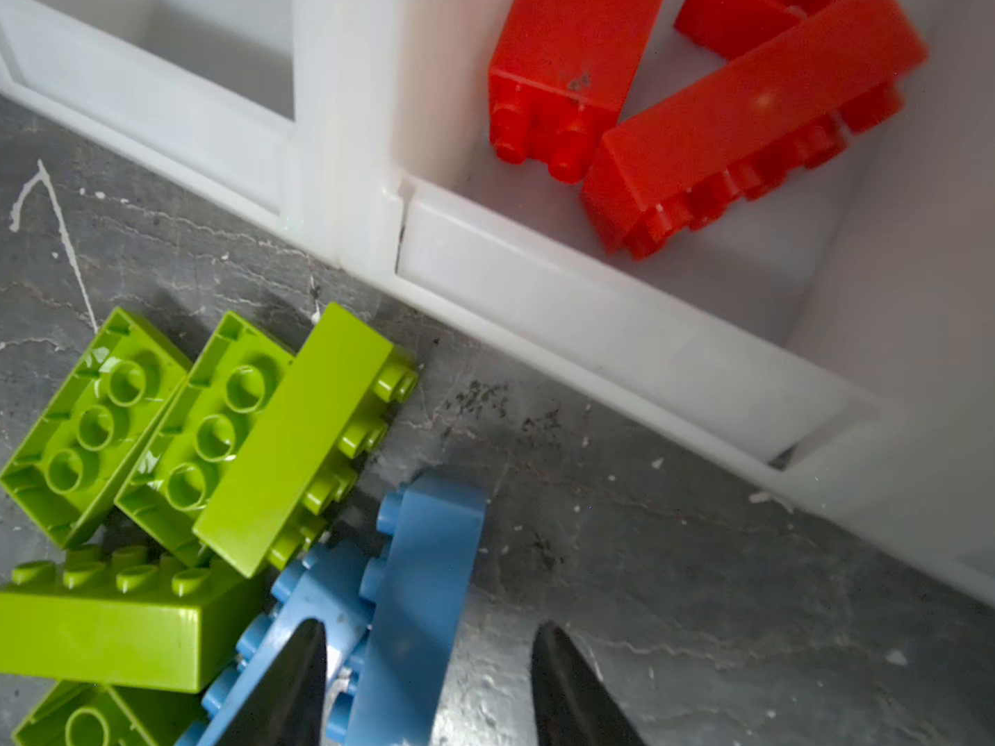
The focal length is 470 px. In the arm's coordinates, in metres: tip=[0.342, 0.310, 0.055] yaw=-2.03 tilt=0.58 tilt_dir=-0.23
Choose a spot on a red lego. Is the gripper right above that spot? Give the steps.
Red lego: pixel (716, 145)
Going straight down, the gripper lands at: (436, 619)
Gap right in the picture: about 0.062 m
Gap up in the picture: about 0.096 m
Picture right, in the arm's axes = (cos(yaw), sin(yaw)) = (cos(-2.03), sin(-2.03)) = (-0.443, -0.896)
Picture up, in the arm's axes = (-sin(yaw), cos(yaw)) = (0.896, -0.443)
Move = gap right * picture right + gap up * picture up = 0.062 * (-0.443, -0.896) + 0.096 * (0.896, -0.443) = (0.059, -0.098) m
New position = tip + move = (0.342, 0.310) + (0.059, -0.098) = (0.401, 0.212) m
Distance to move = sqrt(0.059^2 + (-0.098)^2) = 0.114 m
Lined up (within 0.02 m)? 0.114 >= 0.02, so no
